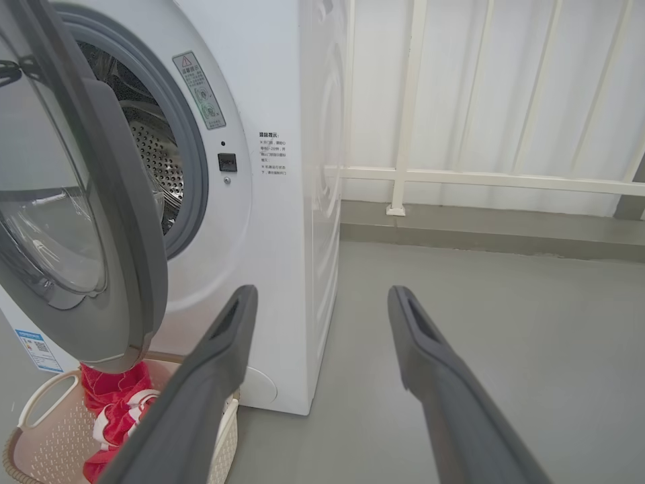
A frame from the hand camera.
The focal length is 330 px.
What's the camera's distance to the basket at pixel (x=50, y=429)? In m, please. 0.442 metres
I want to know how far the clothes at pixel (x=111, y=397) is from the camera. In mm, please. 488 millimetres
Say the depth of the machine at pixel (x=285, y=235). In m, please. 0.410 metres
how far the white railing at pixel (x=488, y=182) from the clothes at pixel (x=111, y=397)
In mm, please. 1277 millimetres
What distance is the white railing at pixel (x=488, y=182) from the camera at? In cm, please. 123.1 centimetres
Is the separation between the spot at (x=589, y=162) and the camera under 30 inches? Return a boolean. False
